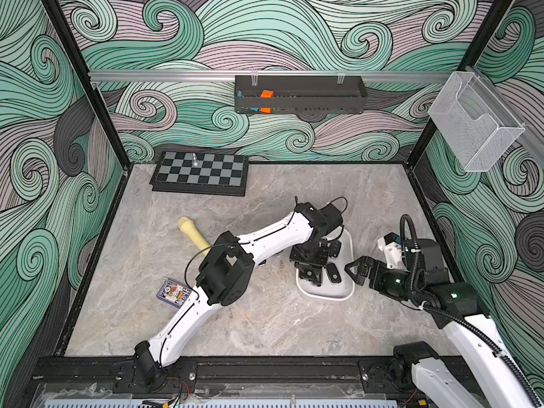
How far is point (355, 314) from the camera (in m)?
0.856
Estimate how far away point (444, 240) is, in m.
1.062
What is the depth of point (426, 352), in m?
0.655
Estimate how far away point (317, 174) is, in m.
1.205
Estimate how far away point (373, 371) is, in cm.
75.4
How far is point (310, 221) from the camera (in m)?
0.692
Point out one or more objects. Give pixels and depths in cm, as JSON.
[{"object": "black grey chessboard", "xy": [176, 171], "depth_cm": 115.5}]
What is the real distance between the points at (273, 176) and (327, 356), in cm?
64.6
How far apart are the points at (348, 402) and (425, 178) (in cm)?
85.5
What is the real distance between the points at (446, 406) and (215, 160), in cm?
96.6
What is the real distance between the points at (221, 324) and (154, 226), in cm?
40.9
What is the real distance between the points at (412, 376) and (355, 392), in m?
0.157
